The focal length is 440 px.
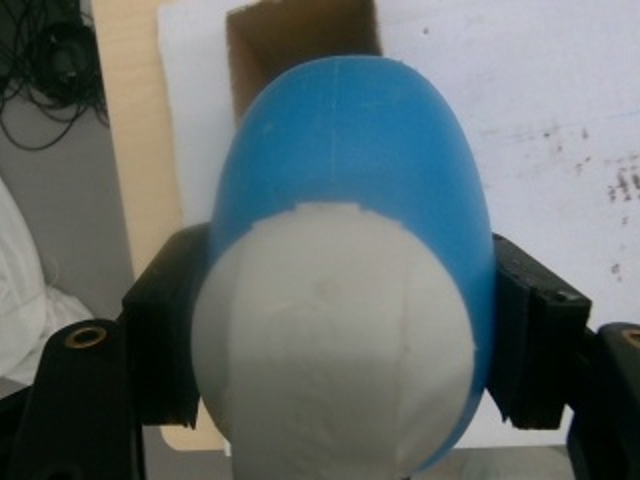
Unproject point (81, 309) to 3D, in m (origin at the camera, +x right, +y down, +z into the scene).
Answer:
(-0.709, 0.205, 1.238)

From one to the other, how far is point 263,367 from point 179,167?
0.453m

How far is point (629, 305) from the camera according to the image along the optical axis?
41.2cm

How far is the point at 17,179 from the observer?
1.265 m

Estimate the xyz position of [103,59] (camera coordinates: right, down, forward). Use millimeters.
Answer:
(-255, -213, 492)

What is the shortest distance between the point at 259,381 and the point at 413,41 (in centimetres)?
43.0

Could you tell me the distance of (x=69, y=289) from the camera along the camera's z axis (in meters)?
1.256

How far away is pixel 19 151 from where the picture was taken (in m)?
1.257

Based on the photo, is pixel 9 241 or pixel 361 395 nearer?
pixel 361 395

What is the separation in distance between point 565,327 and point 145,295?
2.83 inches

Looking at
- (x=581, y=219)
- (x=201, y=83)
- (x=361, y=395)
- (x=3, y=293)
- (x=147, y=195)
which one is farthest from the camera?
(x=3, y=293)

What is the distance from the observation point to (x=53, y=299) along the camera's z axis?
1.229 m

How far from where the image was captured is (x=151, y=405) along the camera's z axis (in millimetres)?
76

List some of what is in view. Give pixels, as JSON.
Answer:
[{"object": "bottle", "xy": [357, 171]}]

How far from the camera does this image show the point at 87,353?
6.5 centimetres

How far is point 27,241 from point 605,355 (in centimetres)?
150.1

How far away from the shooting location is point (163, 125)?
485 millimetres

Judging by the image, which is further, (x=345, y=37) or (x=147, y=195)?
(x=147, y=195)
